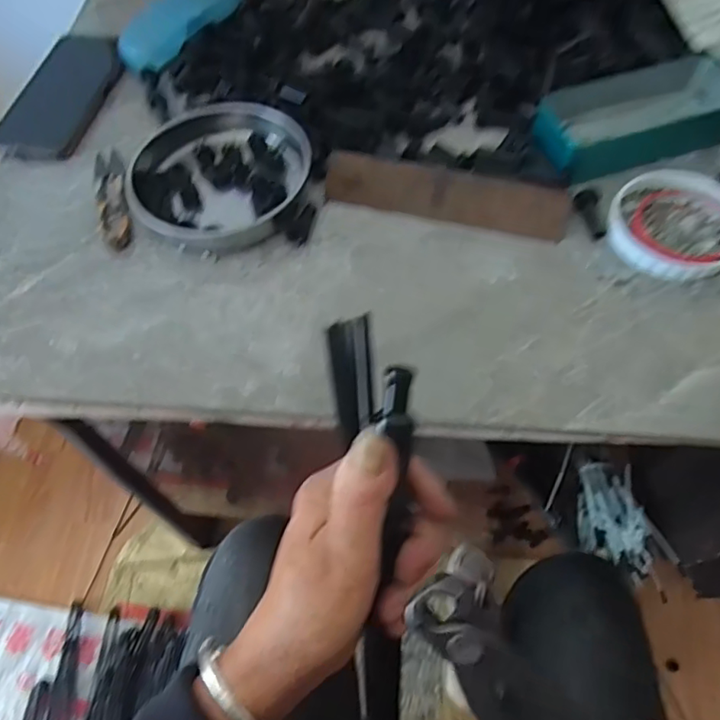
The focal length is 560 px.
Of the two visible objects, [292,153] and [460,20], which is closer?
[292,153]

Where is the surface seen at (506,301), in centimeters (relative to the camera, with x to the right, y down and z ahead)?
(10.2, -4.0, 40.5)

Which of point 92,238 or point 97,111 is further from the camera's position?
point 97,111

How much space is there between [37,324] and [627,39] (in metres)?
0.565

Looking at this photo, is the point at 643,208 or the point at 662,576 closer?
the point at 643,208

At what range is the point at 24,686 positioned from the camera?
97.0 centimetres

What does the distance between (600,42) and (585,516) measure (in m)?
0.851

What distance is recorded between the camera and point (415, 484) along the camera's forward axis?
0.262 m

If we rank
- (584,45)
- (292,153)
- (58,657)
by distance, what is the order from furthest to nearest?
1. (58,657)
2. (584,45)
3. (292,153)

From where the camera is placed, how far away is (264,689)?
23.6 centimetres

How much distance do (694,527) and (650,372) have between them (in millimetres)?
730

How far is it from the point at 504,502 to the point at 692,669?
40.9 cm

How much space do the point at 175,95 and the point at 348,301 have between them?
29.6 centimetres

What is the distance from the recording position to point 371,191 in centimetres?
45.1

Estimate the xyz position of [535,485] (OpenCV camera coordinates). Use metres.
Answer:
(0.345, 0.248, 1.126)

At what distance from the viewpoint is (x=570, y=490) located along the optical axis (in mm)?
1134

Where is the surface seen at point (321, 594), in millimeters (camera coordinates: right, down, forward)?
(-16, 100, 236)

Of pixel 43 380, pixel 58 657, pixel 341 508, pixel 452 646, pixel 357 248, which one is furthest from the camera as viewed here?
pixel 58 657

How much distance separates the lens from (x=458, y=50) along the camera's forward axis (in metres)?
0.566

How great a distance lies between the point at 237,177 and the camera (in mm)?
484

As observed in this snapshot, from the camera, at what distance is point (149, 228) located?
445 millimetres

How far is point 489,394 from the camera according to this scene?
368 millimetres

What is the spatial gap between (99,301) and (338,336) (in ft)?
0.828
